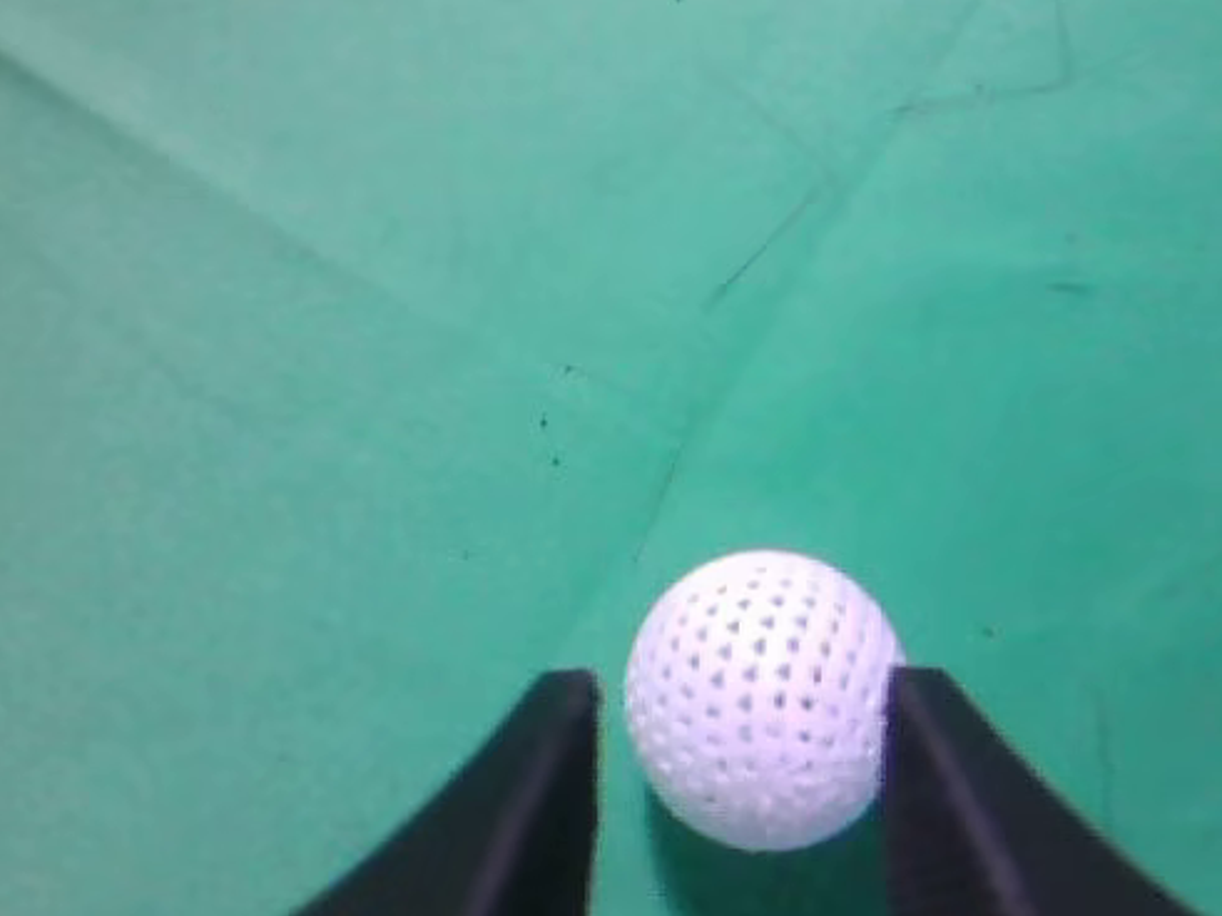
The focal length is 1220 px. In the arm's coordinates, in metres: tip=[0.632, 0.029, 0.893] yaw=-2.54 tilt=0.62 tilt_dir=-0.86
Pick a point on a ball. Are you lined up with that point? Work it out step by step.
Ball: pixel (762, 663)
Going straight down, the gripper lands at: (768, 760)
Error right in the image ≈ -0.002 m
Error up in the image ≈ 0.012 m
Image right, in the arm's axes = (cos(yaw), sin(yaw)) = (cos(-2.54), sin(-2.54)) = (-0.824, -0.566)
Image up, in the arm's axes = (-sin(yaw), cos(yaw)) = (0.566, -0.824)
Move = error right × image right + error up × image up = -0.002 × (-0.824, -0.566) + 0.012 × (0.566, -0.824) = (0.008, -0.009) m
New position = tip + move = (0.632, 0.029) + (0.008, -0.009) = (0.640, 0.020) m
Distance to move = √(0.008² + (-0.009)²) = 0.012 m
Lined up (within 0.02 m)? 0.012 < 0.02, so yes
